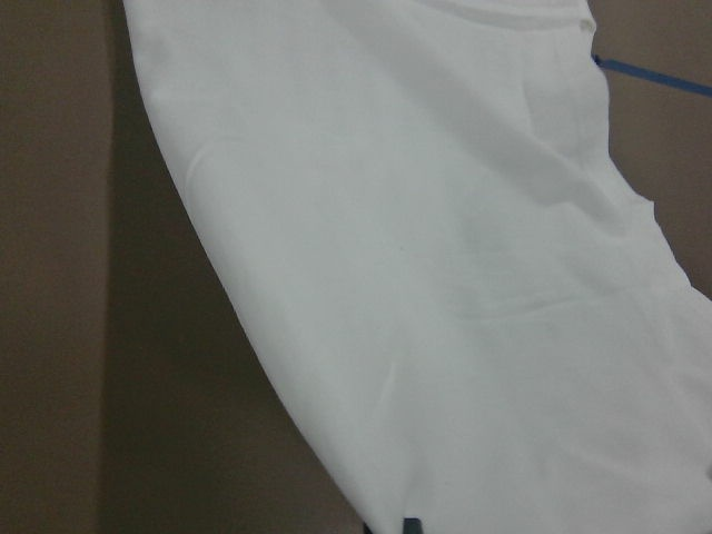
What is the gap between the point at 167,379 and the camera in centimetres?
25.4

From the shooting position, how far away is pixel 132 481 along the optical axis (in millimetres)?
240

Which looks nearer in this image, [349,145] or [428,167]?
[349,145]

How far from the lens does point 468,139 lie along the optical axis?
1.105ft

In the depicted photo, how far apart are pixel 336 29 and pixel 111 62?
0.130m

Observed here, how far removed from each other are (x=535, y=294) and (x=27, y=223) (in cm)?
28.3

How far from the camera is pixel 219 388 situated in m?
0.261

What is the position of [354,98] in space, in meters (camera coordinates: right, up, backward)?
(-0.001, 0.103, -0.311)

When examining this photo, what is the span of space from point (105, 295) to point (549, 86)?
0.324 metres

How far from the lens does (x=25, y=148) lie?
0.249 metres

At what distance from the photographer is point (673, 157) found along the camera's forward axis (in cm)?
42.2

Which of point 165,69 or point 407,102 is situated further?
point 407,102

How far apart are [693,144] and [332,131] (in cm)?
33.0

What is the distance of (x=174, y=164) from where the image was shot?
24.4 centimetres

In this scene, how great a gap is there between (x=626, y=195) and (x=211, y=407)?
1.070 feet

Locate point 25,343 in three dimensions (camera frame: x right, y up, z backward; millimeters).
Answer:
(-151, -33, -234)

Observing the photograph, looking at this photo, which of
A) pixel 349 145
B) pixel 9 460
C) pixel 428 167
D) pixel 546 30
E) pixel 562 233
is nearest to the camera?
pixel 9 460

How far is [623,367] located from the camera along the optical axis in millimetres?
335

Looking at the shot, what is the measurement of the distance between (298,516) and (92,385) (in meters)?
0.120

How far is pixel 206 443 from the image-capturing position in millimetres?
255

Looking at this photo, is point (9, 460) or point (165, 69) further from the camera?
point (165, 69)

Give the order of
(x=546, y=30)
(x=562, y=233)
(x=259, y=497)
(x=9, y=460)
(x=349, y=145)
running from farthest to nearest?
(x=546, y=30) → (x=562, y=233) → (x=349, y=145) → (x=259, y=497) → (x=9, y=460)

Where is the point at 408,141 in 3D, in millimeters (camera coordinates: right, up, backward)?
(32, 79, -320)
